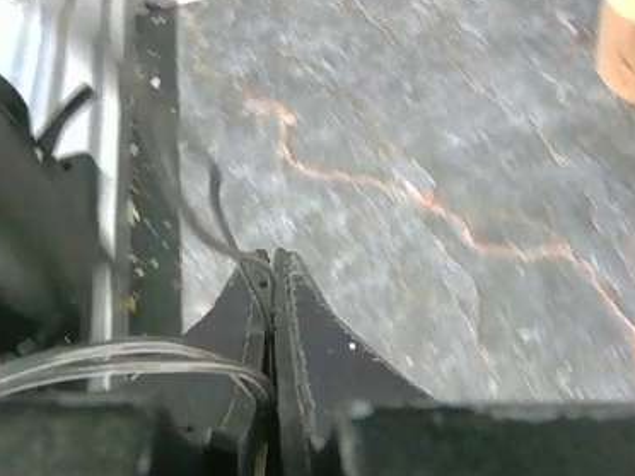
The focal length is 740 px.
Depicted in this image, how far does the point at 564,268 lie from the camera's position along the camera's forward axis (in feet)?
1.032

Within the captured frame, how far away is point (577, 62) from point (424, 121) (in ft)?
0.285

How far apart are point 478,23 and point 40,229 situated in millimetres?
269

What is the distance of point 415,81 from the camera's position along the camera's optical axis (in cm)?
40.2

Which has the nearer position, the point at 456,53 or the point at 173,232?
the point at 173,232

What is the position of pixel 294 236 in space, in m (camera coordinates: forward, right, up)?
(0.354, -0.012, 0.001)

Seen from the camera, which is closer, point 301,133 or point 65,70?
point 301,133

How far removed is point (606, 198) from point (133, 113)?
0.269 m

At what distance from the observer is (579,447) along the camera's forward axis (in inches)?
1.34

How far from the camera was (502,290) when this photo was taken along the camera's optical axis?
314mm

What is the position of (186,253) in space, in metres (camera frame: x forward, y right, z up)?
(0.360, -0.064, -0.007)

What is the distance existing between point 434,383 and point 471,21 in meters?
0.226

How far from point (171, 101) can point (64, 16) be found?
0.147 meters

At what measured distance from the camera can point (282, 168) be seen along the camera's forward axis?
383 millimetres

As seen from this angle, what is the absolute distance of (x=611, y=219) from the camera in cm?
32.4

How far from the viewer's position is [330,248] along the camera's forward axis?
1.131 ft

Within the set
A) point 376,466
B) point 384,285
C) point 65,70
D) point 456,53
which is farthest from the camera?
point 65,70

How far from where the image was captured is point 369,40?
0.432 m

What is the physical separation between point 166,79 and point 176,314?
0.581ft

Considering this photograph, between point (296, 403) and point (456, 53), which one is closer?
point (296, 403)

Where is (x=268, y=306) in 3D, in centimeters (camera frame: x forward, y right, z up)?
(11.2, -0.8, -1.0)

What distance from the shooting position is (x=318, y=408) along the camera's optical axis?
0.074m

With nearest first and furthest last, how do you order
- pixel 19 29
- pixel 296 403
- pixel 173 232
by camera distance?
pixel 296 403, pixel 173 232, pixel 19 29
